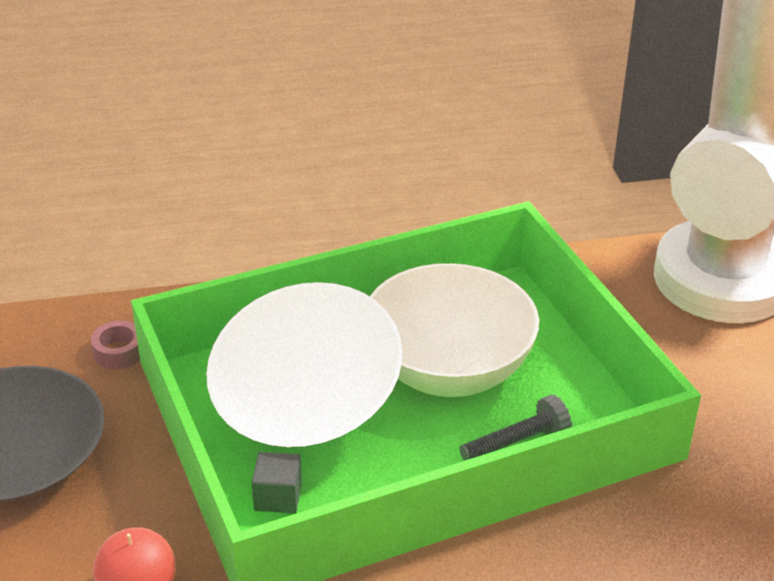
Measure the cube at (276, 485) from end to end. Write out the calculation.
Physical size ~ 4.7 cm
Opposite edges: (275, 512), (278, 453)
Size in the image = sqrt((278 - 275)**2 + (512 - 453)**2) = 59 px
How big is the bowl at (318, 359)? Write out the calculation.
Physical size ~ 16.7 cm
Opposite edges: (211, 395), (398, 333)
Size in the image = sqrt((398 - 211)**2 + (395 - 333)**2) = 197 px
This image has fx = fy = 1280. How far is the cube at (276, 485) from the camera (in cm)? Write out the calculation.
Distance = focal length * physical size / size in the image = 1280 * 4.7 / 59 = 102.0 cm
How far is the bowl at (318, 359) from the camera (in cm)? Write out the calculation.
Distance = focal length * physical size / size in the image = 1280 * 16.7 / 197 = 108.5 cm
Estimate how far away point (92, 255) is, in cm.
273.5
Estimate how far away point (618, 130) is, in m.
2.930
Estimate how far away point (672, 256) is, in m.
1.257
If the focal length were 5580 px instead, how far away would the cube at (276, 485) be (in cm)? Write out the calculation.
Distance = focal length * physical size / size in the image = 5580 * 4.7 / 59 = 444.5 cm
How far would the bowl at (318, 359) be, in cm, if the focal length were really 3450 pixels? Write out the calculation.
Distance = focal length * physical size / size in the image = 3450 * 16.7 / 197 = 292.5 cm
